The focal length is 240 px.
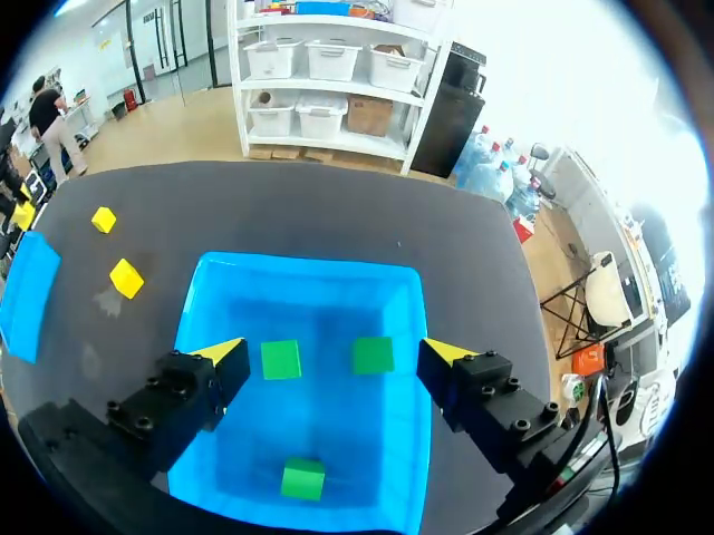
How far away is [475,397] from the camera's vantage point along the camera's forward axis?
0.06 meters

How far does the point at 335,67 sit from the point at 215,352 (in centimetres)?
133.0

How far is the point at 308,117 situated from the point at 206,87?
7.758 ft

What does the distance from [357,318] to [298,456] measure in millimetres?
144

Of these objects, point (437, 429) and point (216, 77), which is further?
point (216, 77)

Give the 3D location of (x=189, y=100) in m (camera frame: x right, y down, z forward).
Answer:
(-1.935, -2.009, 1.977)

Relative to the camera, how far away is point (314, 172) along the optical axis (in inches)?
12.81

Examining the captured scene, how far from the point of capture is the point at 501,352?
21.5 cm

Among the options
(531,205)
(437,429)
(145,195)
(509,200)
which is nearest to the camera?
(437,429)

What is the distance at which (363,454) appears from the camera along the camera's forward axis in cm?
15.3

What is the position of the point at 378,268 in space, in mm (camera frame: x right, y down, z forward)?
(26, 6, 173)

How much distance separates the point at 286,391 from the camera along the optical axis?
6.97 inches

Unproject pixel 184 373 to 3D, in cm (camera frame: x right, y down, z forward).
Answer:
(-5.6, 4.1, 6.3)

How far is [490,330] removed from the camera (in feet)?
0.75

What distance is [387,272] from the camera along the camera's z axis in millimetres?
173

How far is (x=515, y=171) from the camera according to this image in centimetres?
101.1

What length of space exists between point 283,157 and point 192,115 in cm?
152.8

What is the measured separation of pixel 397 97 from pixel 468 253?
1142 mm

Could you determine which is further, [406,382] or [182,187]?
[182,187]

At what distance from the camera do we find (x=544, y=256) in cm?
127.9

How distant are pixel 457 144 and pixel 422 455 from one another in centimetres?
159.0

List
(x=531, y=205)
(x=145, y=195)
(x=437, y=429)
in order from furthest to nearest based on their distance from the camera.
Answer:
1. (x=531, y=205)
2. (x=145, y=195)
3. (x=437, y=429)

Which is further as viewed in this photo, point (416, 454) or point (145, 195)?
point (145, 195)
